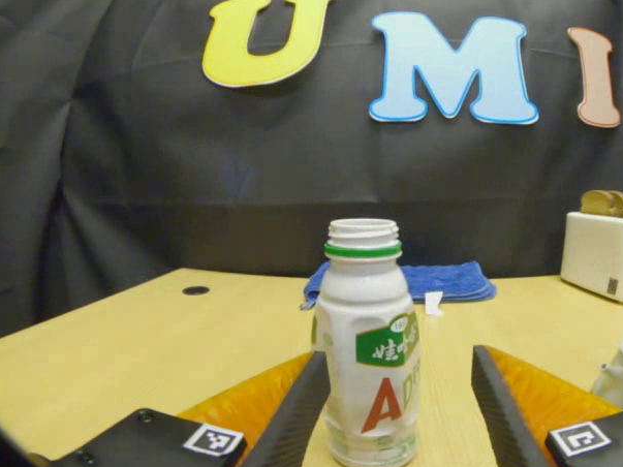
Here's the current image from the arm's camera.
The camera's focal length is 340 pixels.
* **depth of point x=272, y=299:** 62.4 centimetres
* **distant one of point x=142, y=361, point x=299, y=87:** Point x=299, y=87
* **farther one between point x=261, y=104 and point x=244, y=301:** Point x=261, y=104
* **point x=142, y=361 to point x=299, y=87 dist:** 68.0 centimetres
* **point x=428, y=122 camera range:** 63.9 centimetres
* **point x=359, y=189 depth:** 68.9 centimetres
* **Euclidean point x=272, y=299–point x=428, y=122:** 52.4 centimetres
